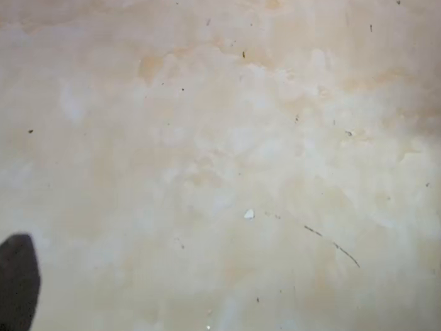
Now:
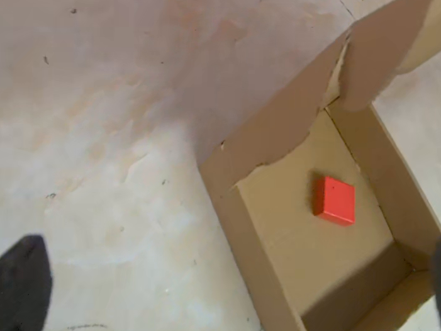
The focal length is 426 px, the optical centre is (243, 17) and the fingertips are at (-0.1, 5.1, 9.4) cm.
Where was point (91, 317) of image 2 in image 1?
[351, 249]
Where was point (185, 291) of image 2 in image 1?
[421, 289]
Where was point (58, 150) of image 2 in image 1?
[361, 102]
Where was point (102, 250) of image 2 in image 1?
[371, 203]
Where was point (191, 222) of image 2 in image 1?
[440, 235]
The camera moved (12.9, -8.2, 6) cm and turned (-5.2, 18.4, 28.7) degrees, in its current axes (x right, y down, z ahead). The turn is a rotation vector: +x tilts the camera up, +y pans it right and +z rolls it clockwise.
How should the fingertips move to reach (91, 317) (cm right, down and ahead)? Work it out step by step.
Same point in image 1: (351, 249)
Lens distortion: small
Without the rotation = (351, 249) rotated by (5.2, -18.4, -28.7) degrees = (295, 150)
Shift in x = 295 - 91 = 204 px
Pixels from centre = 295 - 243 = 52 px
Depth = (focal length · move right - pixels from centre · move ahead) / shift = (426 · 12.9 - 52 · 6) / 204 = (5495.4 - 312) / 204 = 5183.4 / 204 = 25.4 cm
Right of the camera ≈ -9.1 cm
Down from the camera ≈ 16.8 cm
Offset = (right, down, depth) - fingertips = (-9.1, 16.8, 25.4) - (-0.1, 5.1, 9.4) = (-9.0, 11.7, 16.0) cm
Is that point where the fingertips would close? no
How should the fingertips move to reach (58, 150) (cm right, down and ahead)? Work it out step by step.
Same point in image 1: (361, 102)
Lens distortion: small
Without the rotation = (361, 102) rotated by (5.2, -18.4, -28.7) degrees = (242, 30)
Shift in x = 242 - 58 = 184 px
Pixels from centre = 242 - 243 = -1 px
Depth = (focal length · move right - pixels from centre · move ahead) / shift = (426 · 12.9 - (-1) · 6) / 184 = (5495.4 - (-6)) / 184 = 5501.4 / 184 = 29.9 cm
Right of the camera ≈ -13.0 cm
Down from the camera ≈ 8.8 cm
Offset = (right, down, depth) - fingertips = (-13.0, 8.8, 29.9) - (-0.1, 5.1, 9.4) = (-12.9, 3.7, 20.5) cm
Is that point where the fingertips would close? no
